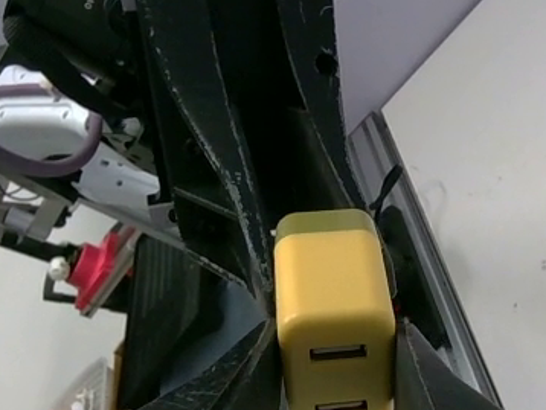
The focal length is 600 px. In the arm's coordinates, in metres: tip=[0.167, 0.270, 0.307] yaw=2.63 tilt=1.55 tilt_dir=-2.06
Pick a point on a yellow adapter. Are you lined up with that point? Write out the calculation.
Yellow adapter: at (337, 323)
Spot straight below the gripper: (337, 333)
Gap right in the picture ≈ 0.014 m
Gap up in the picture ≈ -0.008 m
Picture right, in the arm's axes = (cos(yaw), sin(yaw)) = (cos(2.63), sin(2.63)) = (-0.872, 0.490)
Picture up, in the arm's axes = (-sin(yaw), cos(yaw)) = (-0.490, -0.872)
Move = gap right * picture right + gap up * picture up = 0.014 * (-0.872, 0.490) + (-0.008) * (-0.490, -0.872) = (-0.008, 0.014) m
Target = tip + move = (0.167, 0.270) + (-0.008, 0.014) = (0.159, 0.284) m
Distance to move = sqrt((-0.008)^2 + 0.014^2) = 0.016 m
Lined up (within 0.02 m)? 0.016 < 0.02, so yes
